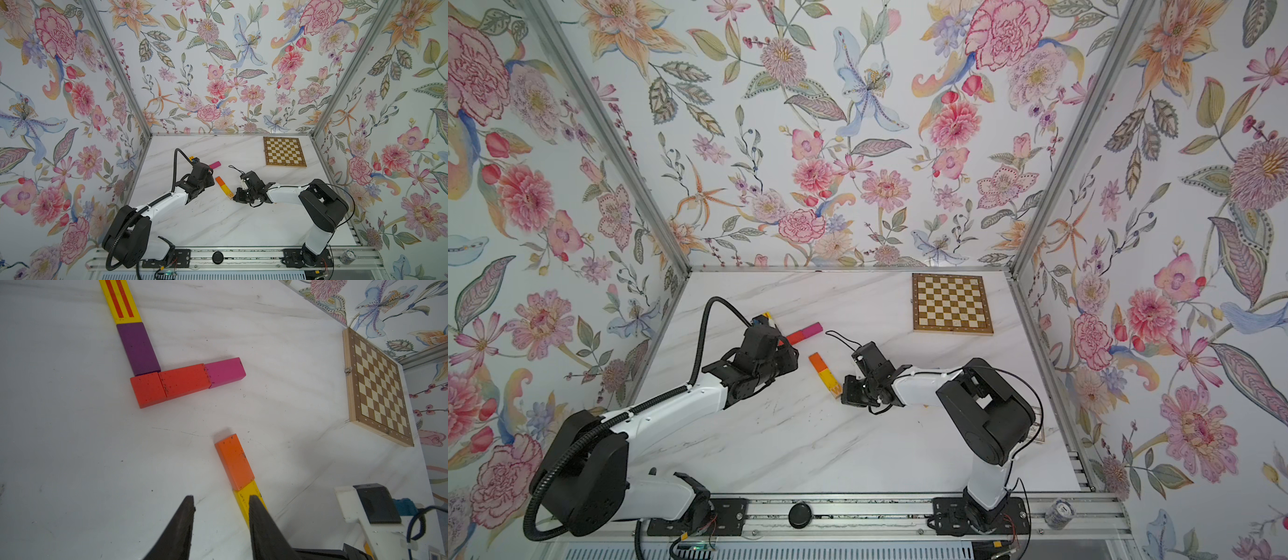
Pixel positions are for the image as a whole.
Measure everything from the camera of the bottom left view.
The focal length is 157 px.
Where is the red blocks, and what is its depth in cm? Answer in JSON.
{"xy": [184, 380], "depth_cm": 19.1}
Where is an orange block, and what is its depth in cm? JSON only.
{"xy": [234, 461], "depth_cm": 19.5}
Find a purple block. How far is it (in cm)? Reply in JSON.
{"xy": [138, 349], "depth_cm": 17.8}
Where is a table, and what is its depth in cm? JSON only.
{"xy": [72, 449], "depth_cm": 14.8}
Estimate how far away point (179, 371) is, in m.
0.190
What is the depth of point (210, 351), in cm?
23.3
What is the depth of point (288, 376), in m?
0.291
